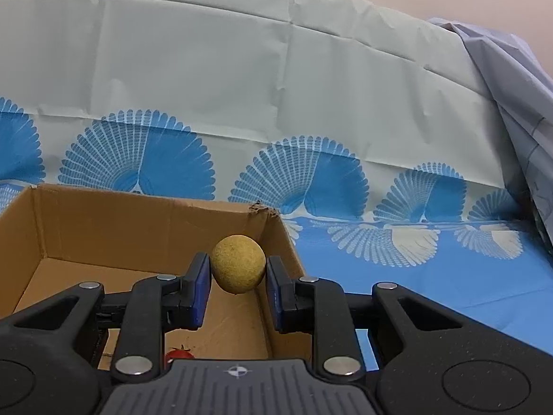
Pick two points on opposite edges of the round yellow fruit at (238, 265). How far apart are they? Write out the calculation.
Actual size ≈ 2.4 cm
Edges: (235, 234), (242, 293)
Apparent size = √((242 − 235)² + (293 − 234)²) = 59 px
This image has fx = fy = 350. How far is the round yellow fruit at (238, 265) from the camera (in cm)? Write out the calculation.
Distance from the camera = focal length × actual size / apparent size = 350 × 2.4 / 59 = 14.2 cm
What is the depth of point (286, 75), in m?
0.598
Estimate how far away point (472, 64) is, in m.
0.668
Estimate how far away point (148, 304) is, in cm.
8.1
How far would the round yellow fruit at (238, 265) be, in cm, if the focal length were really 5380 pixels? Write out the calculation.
Distance from the camera = focal length × actual size / apparent size = 5380 × 2.4 / 59 = 218.8 cm
